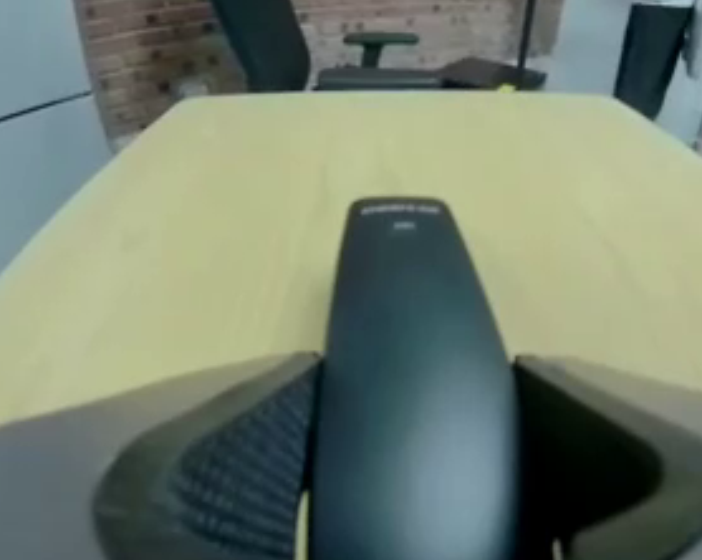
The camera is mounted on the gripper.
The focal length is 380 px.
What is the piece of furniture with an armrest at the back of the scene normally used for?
Sitting on
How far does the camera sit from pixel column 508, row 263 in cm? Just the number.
20.4
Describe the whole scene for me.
A gripper is holding a long, smooth black object over a pale wooden tabletop. Behind the table there is a dark office chair in front of a brick wall. Part of a person in dark trousers seems to be visible at the upper right.
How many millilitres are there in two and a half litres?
There are 2,500 millilitres in two and a half litres.
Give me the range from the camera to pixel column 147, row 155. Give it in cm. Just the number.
32.4
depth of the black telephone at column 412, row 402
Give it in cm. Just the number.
9.1
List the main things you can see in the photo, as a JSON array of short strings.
["long black object", "gripper fingers", "light wooden table", "dark office chair", "brick wall"]
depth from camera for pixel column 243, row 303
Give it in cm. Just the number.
19.7
